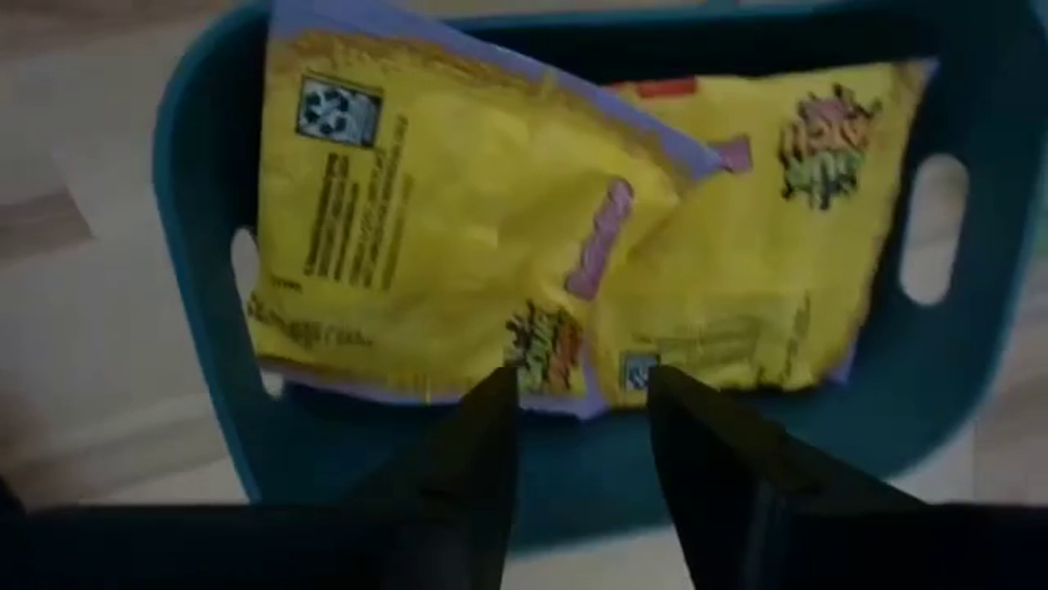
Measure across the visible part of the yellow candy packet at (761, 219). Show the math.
Physical span ≈ 7.0 cm
Edges: (751, 79), (773, 383)
Span in the image = √((773 - 751)² + (383 - 79)²) = 305 px
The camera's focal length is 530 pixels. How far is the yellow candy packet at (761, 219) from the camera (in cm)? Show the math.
Distance from the camera = focal length × physical span / span in the image = 530 × 7.0 / 305 = 12.2 cm
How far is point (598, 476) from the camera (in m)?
0.12
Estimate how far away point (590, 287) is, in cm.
11.7
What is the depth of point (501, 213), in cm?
10.8
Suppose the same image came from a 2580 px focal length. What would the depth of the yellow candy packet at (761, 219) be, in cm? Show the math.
Distance from the camera = focal length × physical span / span in the image = 2580 × 7.0 / 305 = 59.2 cm
